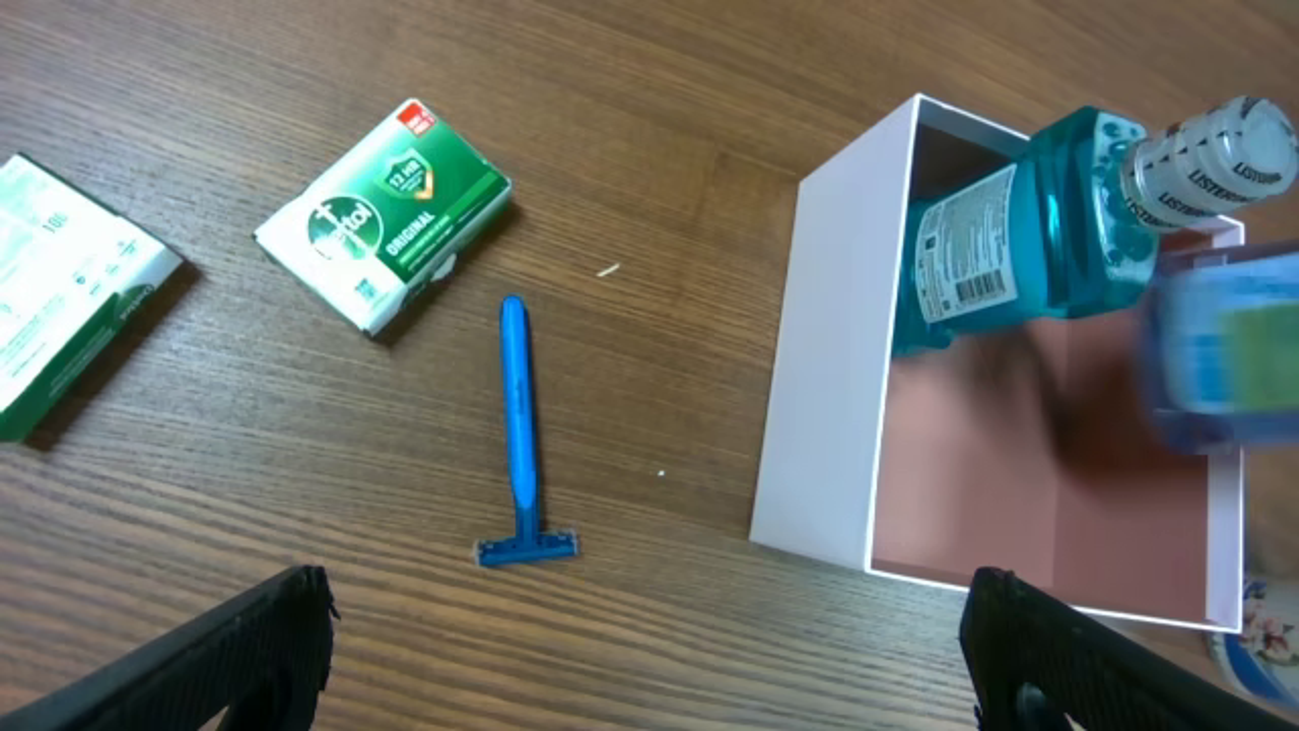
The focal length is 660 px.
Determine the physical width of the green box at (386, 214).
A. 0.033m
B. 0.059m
B

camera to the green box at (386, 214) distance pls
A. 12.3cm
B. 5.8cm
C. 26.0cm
C

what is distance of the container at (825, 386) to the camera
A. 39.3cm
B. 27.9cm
B

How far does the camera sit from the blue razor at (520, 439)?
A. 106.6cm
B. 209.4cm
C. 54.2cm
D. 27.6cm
D

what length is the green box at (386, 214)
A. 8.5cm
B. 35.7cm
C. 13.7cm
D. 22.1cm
A

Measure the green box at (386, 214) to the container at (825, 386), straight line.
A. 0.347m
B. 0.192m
B

